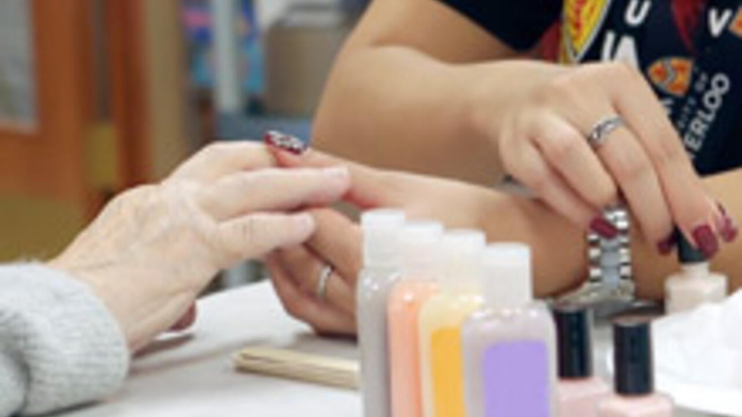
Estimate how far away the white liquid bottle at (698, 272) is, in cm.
132.1
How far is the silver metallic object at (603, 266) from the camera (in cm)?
137.2
